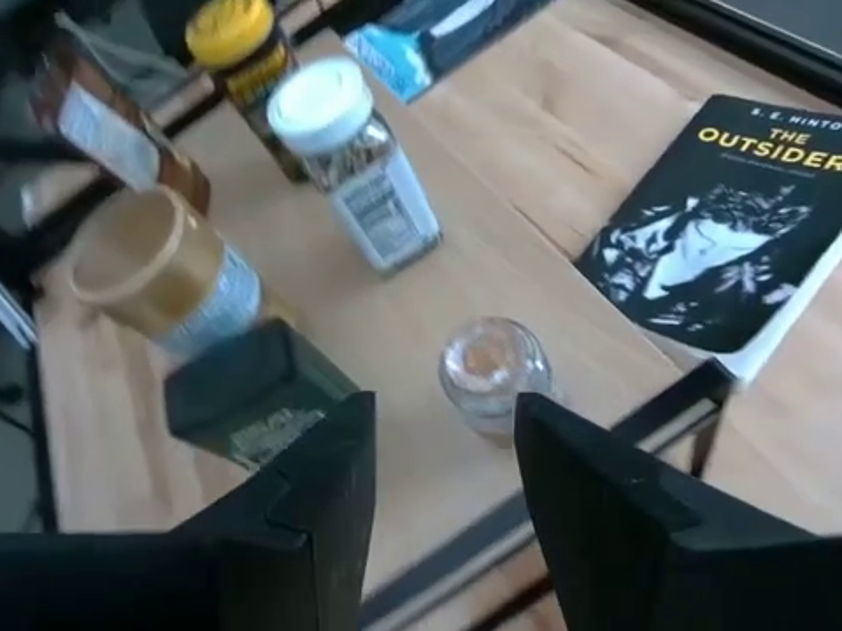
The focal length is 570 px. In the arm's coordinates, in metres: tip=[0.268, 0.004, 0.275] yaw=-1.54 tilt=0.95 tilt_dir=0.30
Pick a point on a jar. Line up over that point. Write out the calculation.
Jar: pixel (328, 125)
Where the gripper would land: (581, 580)
Offset right in the image ≈ -0.055 m
Offset up in the image ≈ 0.148 m
Image right, in the arm's axes = (cos(yaw), sin(yaw)) = (cos(-1.54), sin(-1.54)) = (0.031, -1.000)
Image up, in the arm's axes = (-sin(yaw), cos(yaw)) = (1.000, 0.031)
Move = offset right × image right + offset up × image up = -0.055 × (0.031, -1.000) + 0.148 × (1.000, 0.031) = (0.146, 0.060) m
New position = tip + move = (0.268, 0.004) + (0.146, 0.060) = (0.414, 0.064) m
Length of the move = √(0.146² + 0.060²) = 0.158 m
Lined up before moving (within 0.02 m)? 0.158 ≥ 0.02, so no
